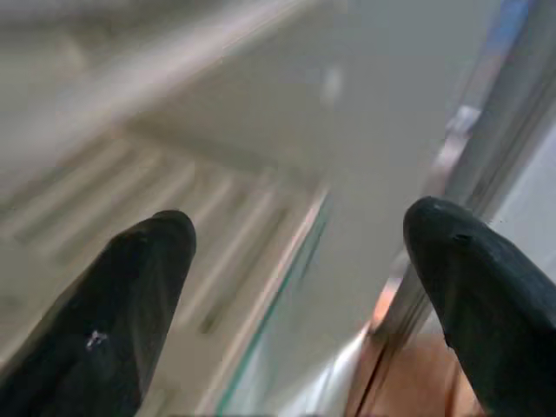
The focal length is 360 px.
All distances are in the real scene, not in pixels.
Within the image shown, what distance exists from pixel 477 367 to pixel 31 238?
10.66 inches

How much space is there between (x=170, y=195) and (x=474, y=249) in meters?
0.256

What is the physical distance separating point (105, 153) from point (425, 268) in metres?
0.297

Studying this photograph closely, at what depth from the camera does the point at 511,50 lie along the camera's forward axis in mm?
228

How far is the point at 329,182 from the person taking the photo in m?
0.334

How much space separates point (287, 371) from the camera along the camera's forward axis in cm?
44.8

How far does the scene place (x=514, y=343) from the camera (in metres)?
0.060

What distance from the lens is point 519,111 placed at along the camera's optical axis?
0.817 feet

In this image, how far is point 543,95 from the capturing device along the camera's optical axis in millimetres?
239

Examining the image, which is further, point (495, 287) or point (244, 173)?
point (244, 173)

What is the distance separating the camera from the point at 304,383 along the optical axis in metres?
0.445

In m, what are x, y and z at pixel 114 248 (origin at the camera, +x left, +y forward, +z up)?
(0.035, 0.072, -0.008)

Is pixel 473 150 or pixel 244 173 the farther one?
pixel 244 173

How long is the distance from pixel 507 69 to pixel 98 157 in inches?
12.66

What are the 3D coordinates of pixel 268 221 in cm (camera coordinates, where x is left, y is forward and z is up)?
(1.1, 28.5, -1.1)

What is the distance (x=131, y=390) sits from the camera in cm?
6.6

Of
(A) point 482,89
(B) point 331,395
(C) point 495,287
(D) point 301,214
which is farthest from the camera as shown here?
(B) point 331,395

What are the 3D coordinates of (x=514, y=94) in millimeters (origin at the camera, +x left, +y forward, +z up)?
(-161, 243, 79)

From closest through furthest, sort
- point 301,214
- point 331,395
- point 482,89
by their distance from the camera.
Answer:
point 482,89, point 301,214, point 331,395

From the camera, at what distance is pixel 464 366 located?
74 millimetres

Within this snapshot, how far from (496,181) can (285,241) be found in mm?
179

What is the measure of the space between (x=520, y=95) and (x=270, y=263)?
210 millimetres
